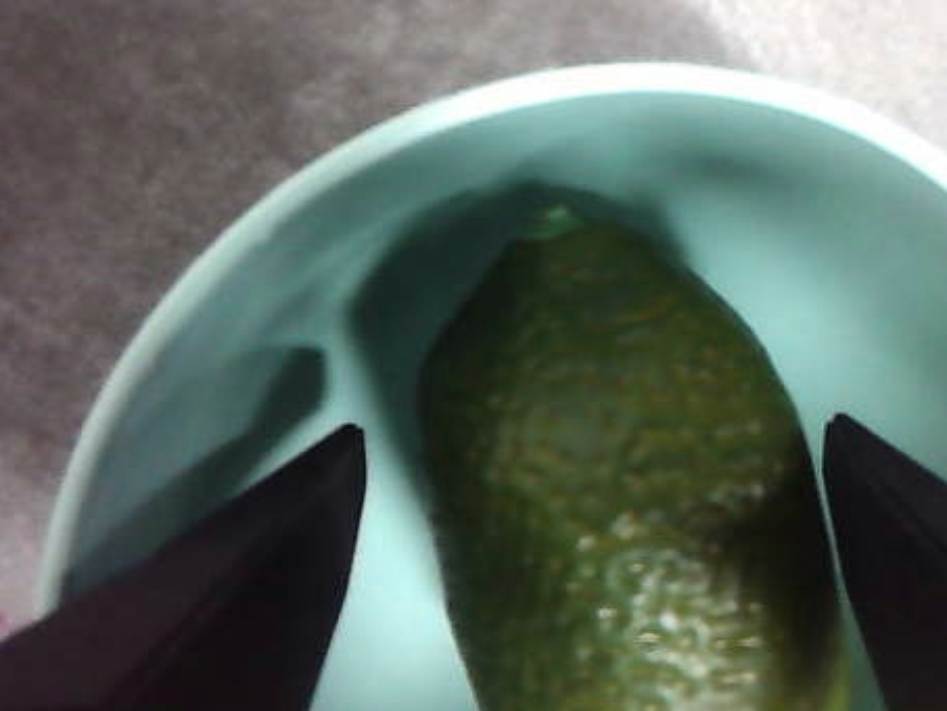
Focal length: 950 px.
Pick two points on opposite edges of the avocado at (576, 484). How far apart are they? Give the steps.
Actual span ≈ 4.4 cm
Edges: (431, 509), (806, 445)
Span in the image = √((806 - 431)² + (509 - 445)²) = 380 px
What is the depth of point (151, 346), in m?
0.092
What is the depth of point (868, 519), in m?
0.104
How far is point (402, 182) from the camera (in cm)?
11.4
